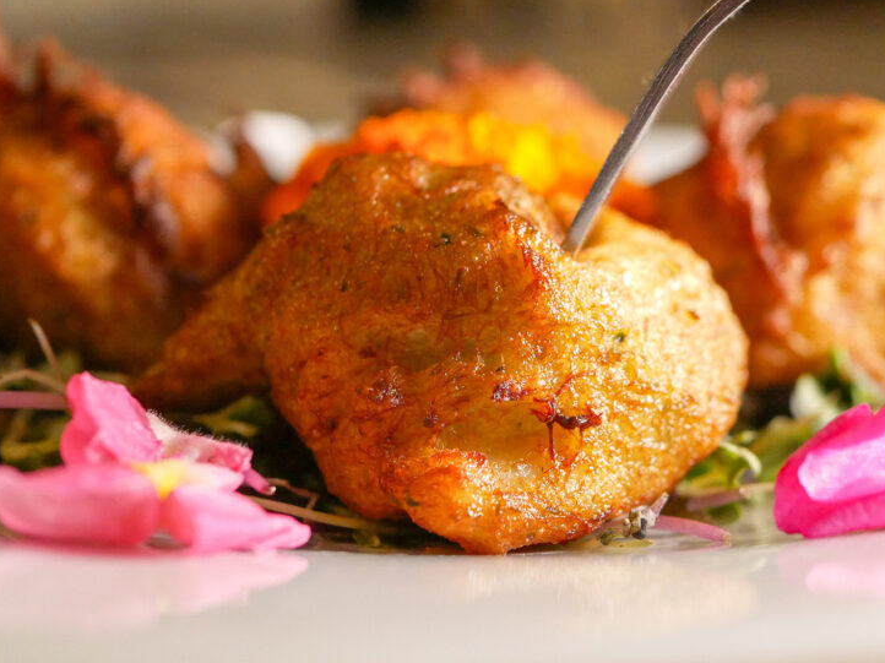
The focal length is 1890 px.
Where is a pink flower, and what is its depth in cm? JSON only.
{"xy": [869, 472], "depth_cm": 19.0}
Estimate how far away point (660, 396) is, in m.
0.198
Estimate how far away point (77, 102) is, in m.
0.250
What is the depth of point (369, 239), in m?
0.199
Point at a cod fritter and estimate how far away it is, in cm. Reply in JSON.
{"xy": [470, 351], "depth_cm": 19.3}
